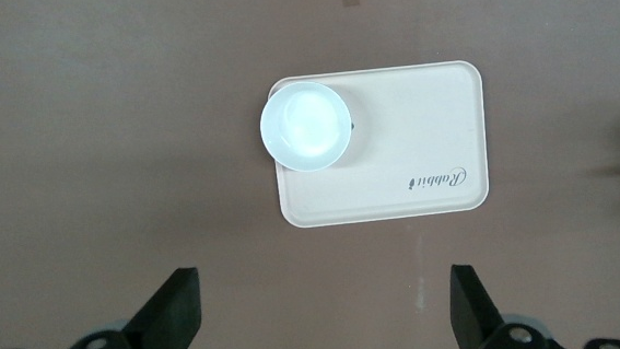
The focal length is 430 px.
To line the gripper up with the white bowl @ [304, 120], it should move 5.8 cm left and 1.5 cm up.
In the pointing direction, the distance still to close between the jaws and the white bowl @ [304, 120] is 43.0 cm.
